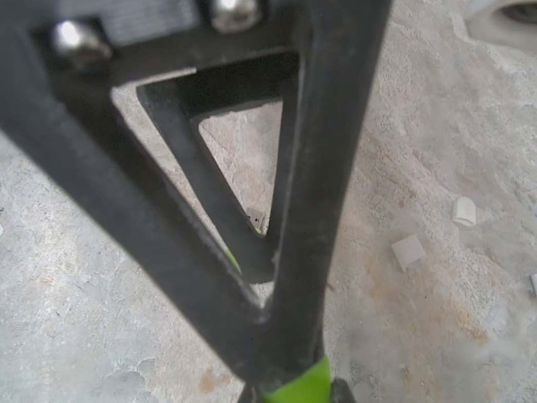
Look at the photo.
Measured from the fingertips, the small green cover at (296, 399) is 0.5 in away.
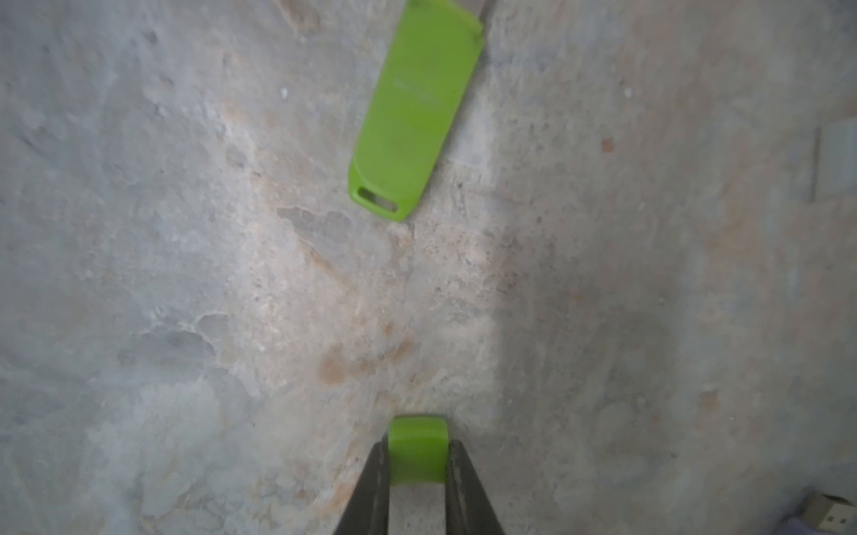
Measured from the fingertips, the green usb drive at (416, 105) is 3.6 in away.
